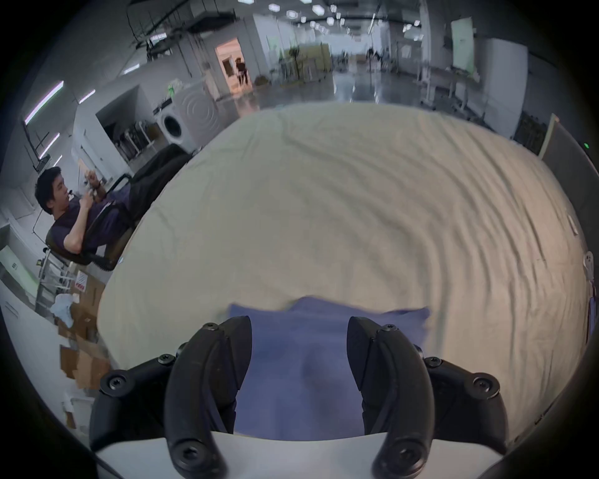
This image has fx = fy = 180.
quick q: the spot at (258, 147) farther from cam than the bunched blue shirt seen at (302, 365)? (Y/N) Y
Depth estimate for the spot at (208, 213), please. The camera is 0.358 meters from the spot at (208, 213).
How far from the bunched blue shirt seen at (302, 365) is the spot at (193, 277)? Best guess: 0.228 meters.
What depth does the camera see the spot at (188, 144) at? 1.708 meters.
